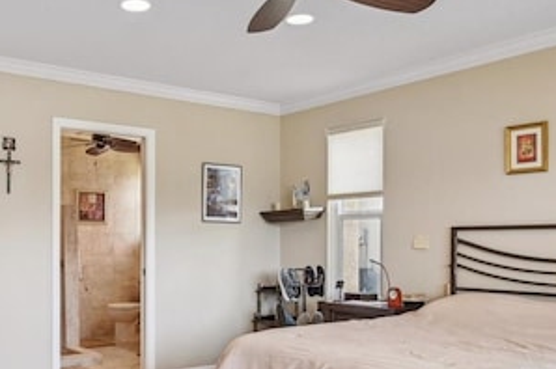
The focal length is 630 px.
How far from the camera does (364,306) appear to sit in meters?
4.72

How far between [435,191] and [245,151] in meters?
1.91

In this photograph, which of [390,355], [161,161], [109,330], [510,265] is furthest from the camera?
[109,330]

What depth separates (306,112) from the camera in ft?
19.9

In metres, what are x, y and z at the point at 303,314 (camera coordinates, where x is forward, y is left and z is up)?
(5.65, -0.21, -1.17)

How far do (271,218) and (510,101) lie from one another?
2.39 meters

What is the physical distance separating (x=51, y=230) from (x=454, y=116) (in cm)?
314

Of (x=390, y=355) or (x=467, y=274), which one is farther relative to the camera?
(x=467, y=274)

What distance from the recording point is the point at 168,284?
538 centimetres

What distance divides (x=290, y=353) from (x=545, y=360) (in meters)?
1.06

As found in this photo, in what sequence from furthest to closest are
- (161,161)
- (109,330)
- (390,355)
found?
(109,330) > (161,161) > (390,355)

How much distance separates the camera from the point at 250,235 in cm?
603

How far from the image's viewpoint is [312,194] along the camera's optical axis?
5.89 metres

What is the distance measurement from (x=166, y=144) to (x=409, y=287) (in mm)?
2343

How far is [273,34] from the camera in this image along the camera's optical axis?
13.7 ft

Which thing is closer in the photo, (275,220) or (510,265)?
(510,265)

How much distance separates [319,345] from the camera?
301cm

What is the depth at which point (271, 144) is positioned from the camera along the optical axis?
6.28 metres

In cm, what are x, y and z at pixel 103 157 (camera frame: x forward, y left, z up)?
(770, 220, 34)

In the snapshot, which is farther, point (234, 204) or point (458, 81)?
point (234, 204)

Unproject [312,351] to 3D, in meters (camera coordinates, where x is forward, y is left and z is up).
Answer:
(2.91, -0.15, -0.78)

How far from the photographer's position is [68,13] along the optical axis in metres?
3.64

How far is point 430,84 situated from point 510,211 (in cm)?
118
